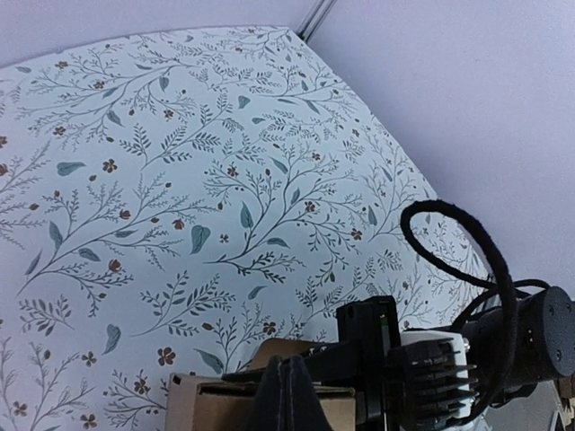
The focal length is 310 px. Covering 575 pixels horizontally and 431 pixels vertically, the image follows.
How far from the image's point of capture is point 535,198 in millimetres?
463

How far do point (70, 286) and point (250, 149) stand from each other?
0.27 meters

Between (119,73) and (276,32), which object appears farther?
(276,32)

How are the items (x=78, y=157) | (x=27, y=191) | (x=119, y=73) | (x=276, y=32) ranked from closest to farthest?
(x=27, y=191) < (x=78, y=157) < (x=119, y=73) < (x=276, y=32)

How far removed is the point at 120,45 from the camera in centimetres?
37.3

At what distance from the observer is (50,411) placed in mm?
161

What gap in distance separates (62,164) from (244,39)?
1.331 ft

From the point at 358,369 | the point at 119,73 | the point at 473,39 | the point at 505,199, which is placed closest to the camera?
the point at 358,369

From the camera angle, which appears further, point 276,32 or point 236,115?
point 276,32

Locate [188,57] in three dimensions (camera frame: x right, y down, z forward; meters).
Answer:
(-0.151, -0.240, 0.423)

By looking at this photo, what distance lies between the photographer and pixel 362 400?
14.2 centimetres

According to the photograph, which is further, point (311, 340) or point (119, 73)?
point (119, 73)

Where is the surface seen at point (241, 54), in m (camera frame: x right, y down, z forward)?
(-0.076, -0.275, 0.486)

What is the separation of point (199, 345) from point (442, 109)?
58.9 centimetres

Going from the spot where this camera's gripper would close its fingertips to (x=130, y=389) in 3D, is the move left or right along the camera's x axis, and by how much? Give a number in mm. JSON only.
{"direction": "left", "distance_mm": 129}

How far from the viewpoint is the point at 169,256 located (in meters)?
0.28

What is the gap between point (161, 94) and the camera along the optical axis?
1.195 ft

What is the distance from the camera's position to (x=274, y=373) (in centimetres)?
7.8

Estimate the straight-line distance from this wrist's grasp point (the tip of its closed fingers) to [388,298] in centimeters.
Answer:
10.2

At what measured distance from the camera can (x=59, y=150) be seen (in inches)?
10.50

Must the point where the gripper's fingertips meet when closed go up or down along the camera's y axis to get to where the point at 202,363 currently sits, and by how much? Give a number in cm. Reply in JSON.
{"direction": "down", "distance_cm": 8.3}

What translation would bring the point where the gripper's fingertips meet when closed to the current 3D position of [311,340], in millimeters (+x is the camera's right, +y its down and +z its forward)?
(28, 84, 210)

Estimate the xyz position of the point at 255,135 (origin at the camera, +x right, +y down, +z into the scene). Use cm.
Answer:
(-3.9, -10.3, 40.5)

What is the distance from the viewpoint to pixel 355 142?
505 millimetres

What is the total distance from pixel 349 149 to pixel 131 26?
0.41 metres

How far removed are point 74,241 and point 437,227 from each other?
545mm

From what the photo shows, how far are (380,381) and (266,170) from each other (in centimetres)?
28.9
